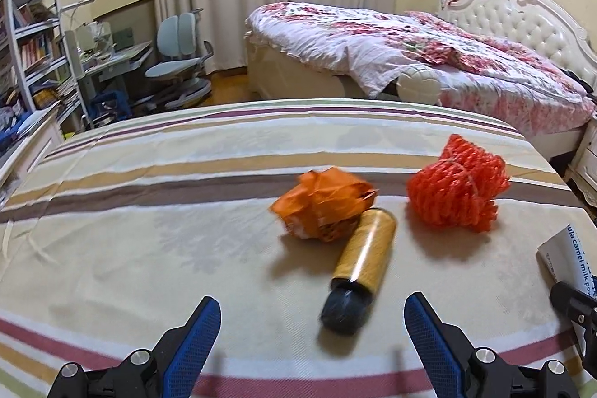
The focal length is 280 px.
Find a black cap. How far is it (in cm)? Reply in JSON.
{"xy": [344, 314], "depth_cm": 12.0}
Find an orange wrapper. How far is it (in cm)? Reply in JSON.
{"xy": [326, 202], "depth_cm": 14.1}
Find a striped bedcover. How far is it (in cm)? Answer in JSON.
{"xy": [146, 216], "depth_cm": 18.6}
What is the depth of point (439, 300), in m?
0.139
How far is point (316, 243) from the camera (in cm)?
16.8
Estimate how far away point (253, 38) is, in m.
1.486
